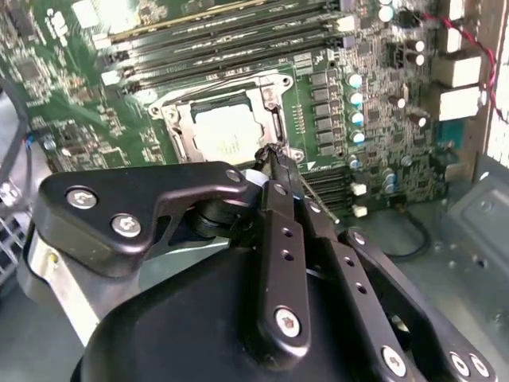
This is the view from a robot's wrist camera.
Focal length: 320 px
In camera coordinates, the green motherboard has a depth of 216mm.
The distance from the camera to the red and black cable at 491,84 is 182mm.
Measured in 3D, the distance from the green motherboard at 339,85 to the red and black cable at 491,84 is 87mm.
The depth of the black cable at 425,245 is 217mm.
